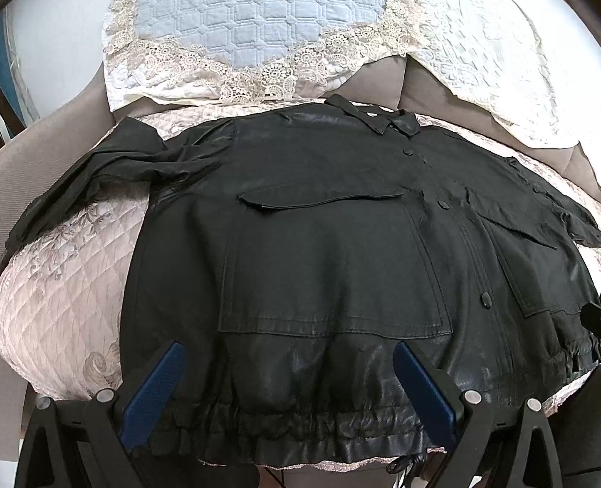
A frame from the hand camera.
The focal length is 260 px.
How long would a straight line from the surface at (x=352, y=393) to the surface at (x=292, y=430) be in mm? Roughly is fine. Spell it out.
forty-two millimetres
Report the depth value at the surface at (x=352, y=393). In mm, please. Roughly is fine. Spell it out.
one hundred thirty-two millimetres
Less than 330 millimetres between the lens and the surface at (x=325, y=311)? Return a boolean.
true
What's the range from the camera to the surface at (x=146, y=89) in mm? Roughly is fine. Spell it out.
four hundred sixteen millimetres
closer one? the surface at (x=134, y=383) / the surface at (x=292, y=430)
the surface at (x=134, y=383)
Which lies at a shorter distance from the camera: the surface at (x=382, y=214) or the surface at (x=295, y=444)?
the surface at (x=295, y=444)
